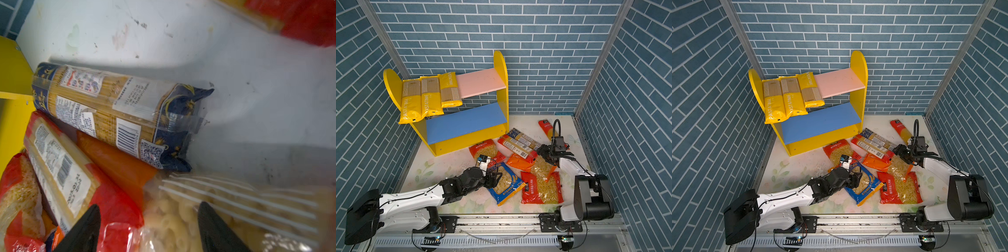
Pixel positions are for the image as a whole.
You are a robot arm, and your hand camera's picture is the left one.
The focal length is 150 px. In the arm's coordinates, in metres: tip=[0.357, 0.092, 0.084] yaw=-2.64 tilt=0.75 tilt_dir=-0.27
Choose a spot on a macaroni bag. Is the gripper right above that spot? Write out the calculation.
Macaroni bag: at (240, 207)
Spot straight below the gripper: (157, 200)
Error right in the image: about 0.051 m
Error up in the image: about 0.007 m (as if seen from straight overhead; perspective puts the point's pixel below the landing spot)
Image right, in the arm's axes = (cos(yaw), sin(yaw)) = (cos(-2.64), sin(-2.64)) = (-0.877, -0.481)
Image up, in the arm's axes = (-sin(yaw), cos(yaw)) = (0.481, -0.877)
Move = error right * image right + error up * image up = 0.051 * (-0.877, -0.481) + 0.007 * (0.481, -0.877) = (-0.041, -0.031) m
Target = tip + move = (0.357, 0.092) + (-0.041, -0.031) = (0.316, 0.061) m
Length of the move = sqrt((-0.041)^2 + (-0.031)^2) = 0.051 m
Lined up (within 0.02 m)? 0.051 >= 0.02, so no
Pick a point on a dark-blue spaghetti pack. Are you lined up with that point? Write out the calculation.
Dark-blue spaghetti pack: at (114, 115)
Spot straight below the gripper: (157, 200)
Error right in the image: about -0.051 m
Error up in the image: about 0.061 m
Image right, in the arm's axes = (cos(yaw), sin(yaw)) = (cos(-2.64), sin(-2.64)) = (-0.877, -0.481)
Image up, in the arm's axes = (-sin(yaw), cos(yaw)) = (0.481, -0.877)
Move = error right * image right + error up * image up = -0.051 * (-0.877, -0.481) + 0.061 * (0.481, -0.877) = (0.074, -0.029) m
Target = tip + move = (0.357, 0.092) + (0.074, -0.029) = (0.431, 0.063) m
Length of the move = sqrt(0.074^2 + (-0.029)^2) = 0.079 m
Lined up (within 0.02 m)? 0.079 >= 0.02, so no
